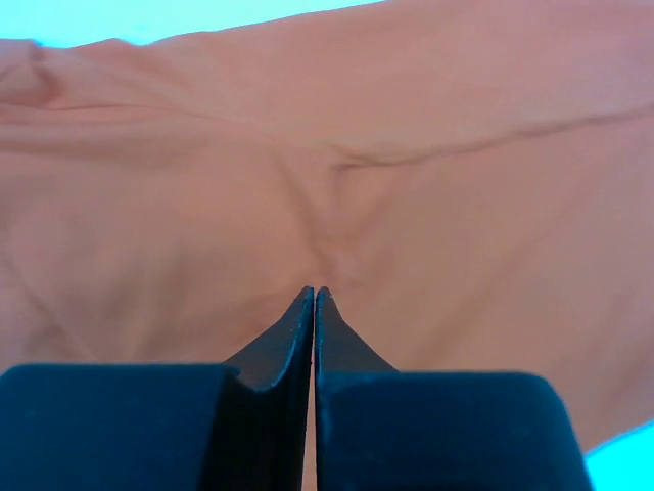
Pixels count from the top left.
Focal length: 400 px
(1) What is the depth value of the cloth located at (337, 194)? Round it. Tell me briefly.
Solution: 24 cm.
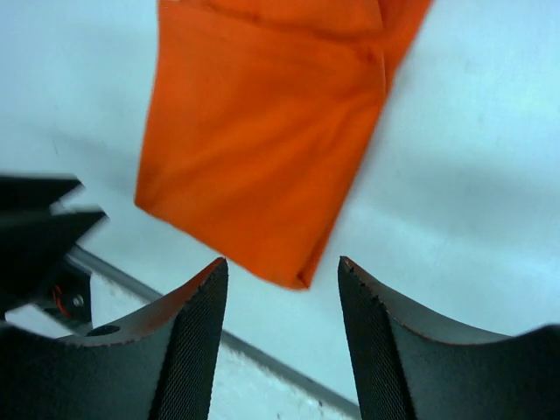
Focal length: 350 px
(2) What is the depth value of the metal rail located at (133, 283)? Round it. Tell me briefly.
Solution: 41 cm.
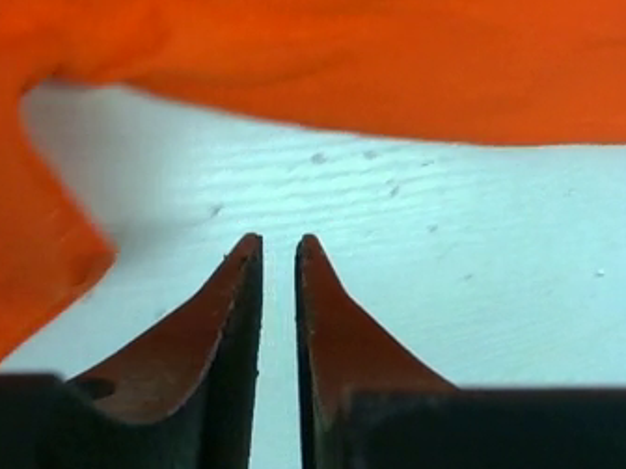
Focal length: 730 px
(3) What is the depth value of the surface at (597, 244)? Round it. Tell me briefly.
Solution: 27 cm.
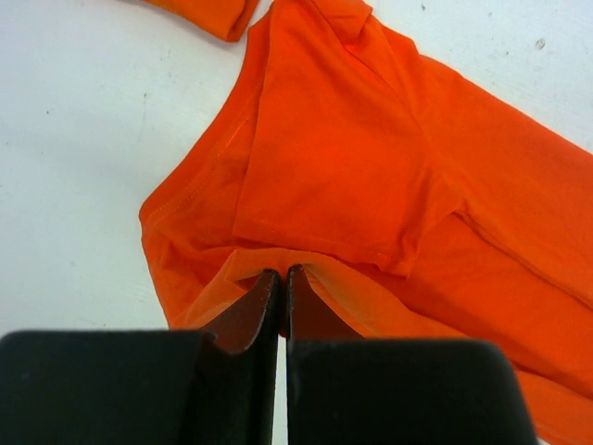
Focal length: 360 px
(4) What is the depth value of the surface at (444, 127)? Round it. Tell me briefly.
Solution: 29 cm.
